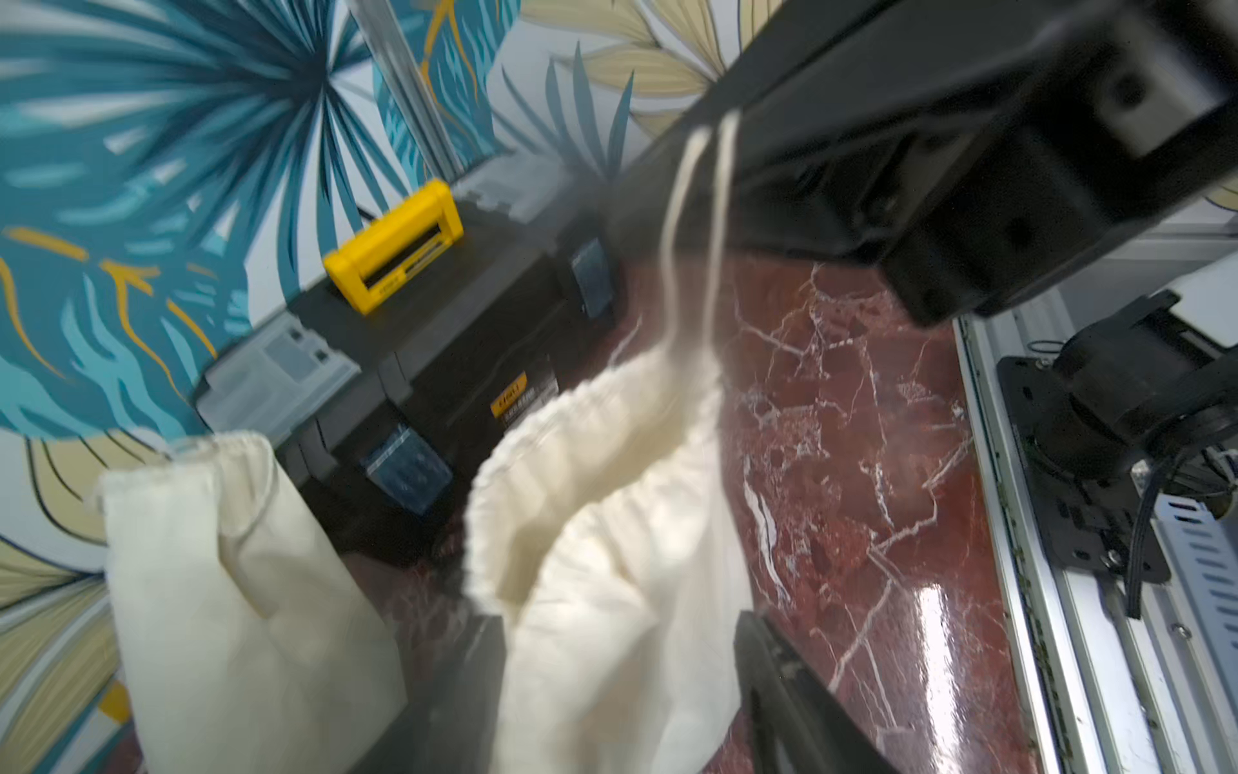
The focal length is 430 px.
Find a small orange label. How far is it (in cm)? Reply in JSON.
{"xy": [518, 385], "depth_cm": 45.3}
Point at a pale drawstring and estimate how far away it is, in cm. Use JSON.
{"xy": [698, 140], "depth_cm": 9.3}
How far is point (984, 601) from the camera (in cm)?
34.4
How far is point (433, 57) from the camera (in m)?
0.594
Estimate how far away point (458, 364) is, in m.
0.380
